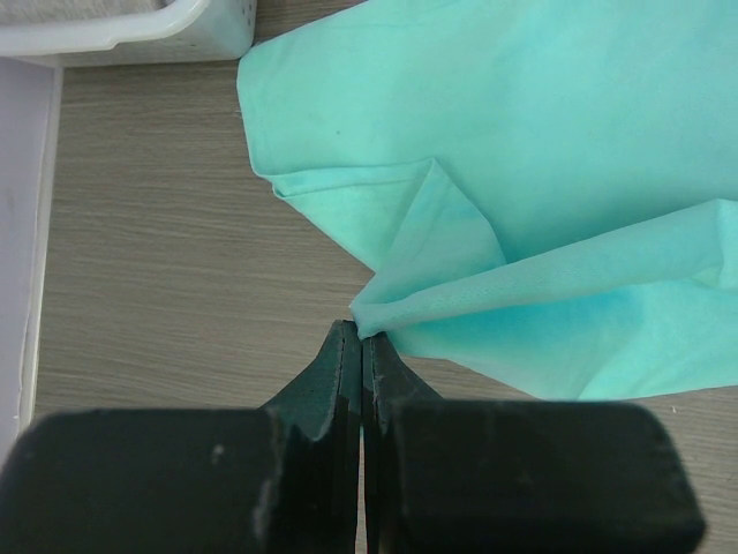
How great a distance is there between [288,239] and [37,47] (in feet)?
0.59

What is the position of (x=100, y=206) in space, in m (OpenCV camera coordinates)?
(-0.218, -0.059, 0.363)

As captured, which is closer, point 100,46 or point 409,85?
point 100,46

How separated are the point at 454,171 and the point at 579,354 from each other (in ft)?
0.44

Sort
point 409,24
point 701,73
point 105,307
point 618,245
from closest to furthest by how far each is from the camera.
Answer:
point 618,245 → point 701,73 → point 409,24 → point 105,307

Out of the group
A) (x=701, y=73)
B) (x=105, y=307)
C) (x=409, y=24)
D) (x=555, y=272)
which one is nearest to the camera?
(x=555, y=272)

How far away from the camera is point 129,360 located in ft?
1.15

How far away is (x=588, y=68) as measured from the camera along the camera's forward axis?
0.898 ft

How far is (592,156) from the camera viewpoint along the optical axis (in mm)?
274

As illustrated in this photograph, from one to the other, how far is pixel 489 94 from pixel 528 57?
32mm

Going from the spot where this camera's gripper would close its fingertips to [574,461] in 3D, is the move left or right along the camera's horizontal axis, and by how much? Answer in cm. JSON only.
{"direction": "right", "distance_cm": 1.8}

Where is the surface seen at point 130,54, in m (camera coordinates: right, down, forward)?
(-0.167, -0.156, 0.312)

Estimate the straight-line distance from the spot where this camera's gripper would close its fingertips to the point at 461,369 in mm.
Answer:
157

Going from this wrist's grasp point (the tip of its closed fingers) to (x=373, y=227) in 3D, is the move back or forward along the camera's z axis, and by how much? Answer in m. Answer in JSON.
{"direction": "forward", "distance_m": 0.156}

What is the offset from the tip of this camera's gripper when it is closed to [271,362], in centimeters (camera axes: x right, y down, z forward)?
(-6.7, 4.1, 17.2)

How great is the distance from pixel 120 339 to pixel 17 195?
0.16 m

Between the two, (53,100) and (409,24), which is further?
(53,100)

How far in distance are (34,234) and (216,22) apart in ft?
0.83

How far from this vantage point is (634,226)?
243 mm

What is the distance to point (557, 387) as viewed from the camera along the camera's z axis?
253mm

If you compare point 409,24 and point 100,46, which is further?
point 409,24

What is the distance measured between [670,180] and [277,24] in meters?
0.28

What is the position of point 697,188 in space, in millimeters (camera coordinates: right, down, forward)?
(188, -52, 258)

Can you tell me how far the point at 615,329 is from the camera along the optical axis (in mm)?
247

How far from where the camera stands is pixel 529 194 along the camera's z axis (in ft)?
0.93

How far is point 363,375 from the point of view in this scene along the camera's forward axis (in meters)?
0.10

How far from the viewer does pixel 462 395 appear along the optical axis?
0.29 meters
